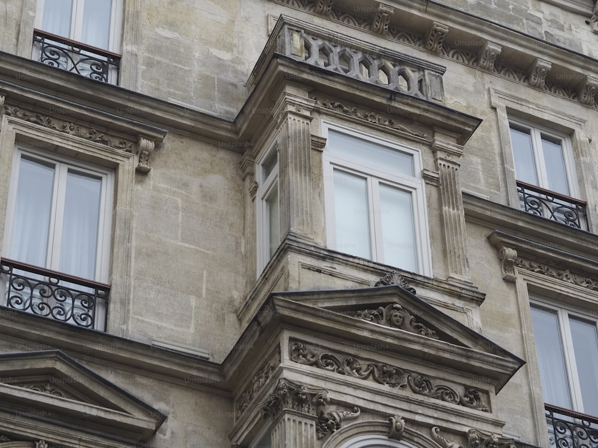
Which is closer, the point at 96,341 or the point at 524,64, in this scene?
the point at 96,341

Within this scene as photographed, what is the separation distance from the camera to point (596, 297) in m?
19.9

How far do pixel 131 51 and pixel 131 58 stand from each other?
0.47ft

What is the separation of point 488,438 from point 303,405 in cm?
234

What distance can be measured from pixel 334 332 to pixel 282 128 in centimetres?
324

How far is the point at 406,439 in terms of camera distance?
1559 cm

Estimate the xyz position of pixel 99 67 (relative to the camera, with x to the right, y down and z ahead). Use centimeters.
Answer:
(-270, -213, 1903)

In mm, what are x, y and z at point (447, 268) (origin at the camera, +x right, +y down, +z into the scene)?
(1856, 556, 17531)

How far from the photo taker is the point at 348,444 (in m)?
15.2

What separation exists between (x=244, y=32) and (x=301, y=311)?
6093 millimetres

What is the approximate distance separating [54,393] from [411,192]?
5.44 m

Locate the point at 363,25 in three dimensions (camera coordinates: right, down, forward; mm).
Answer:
(1006, -3083, 21766)

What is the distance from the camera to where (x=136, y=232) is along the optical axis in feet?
57.4

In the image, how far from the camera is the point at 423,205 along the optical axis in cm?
1806

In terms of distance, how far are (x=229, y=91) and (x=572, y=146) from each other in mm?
6022

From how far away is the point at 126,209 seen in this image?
17609mm

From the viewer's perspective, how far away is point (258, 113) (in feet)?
61.2

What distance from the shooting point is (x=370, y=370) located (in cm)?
1595

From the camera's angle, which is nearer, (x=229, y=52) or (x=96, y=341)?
(x=96, y=341)

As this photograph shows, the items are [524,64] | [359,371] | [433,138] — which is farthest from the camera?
[524,64]

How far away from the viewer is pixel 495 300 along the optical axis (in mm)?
19047

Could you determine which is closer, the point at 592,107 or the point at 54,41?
the point at 54,41

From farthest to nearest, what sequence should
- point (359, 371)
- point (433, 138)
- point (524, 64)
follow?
point (524, 64), point (433, 138), point (359, 371)
